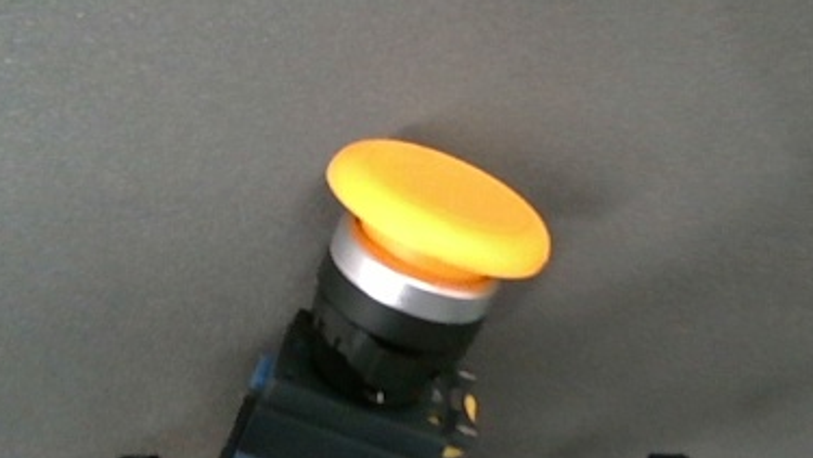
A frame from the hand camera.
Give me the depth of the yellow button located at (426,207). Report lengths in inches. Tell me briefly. Along the camera's viewing axis, the yellow button located at (426,207) is 5.6 inches out.
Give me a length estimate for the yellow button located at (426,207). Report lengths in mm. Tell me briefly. The maximum extent of the yellow button located at (426,207) is roughly 41 millimetres.
